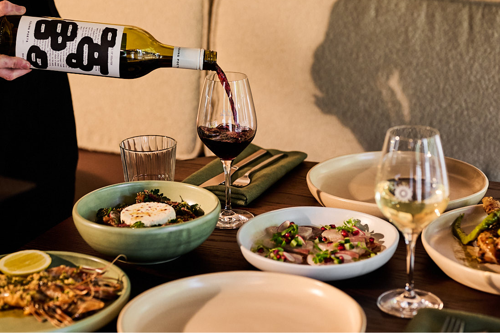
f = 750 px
Depth comparison between the glass of white wine at (411, 203) and the wine glass with red wine at (226, 129): which is farther?
wine glass with red wine
What distance separates the glass of white wine at (411, 203) from the crudo dish at (319, 222)? Report lengths in millimetres. Digits only.
223
what depth is the cream ceramic bowl at (360, 183) at
Report lengths in millimetres. Digits only.
1216
Could you tell me the width of the wine glass with red wine at (226, 129)? Report lengths in millimetres. Digits only.
82
Whats the length of the crudo dish at (319, 222)
Report lengths in millimetres. Digits only.
202
To grasp the glass of white wine at (411, 203), what opening width is needed? Report lengths in millimetres. Digits only.
75
In actual size, not how it looks in the picture, is the wine glass with red wine at (226, 129) or the cream ceramic bowl at (360, 183) bigger?
cream ceramic bowl
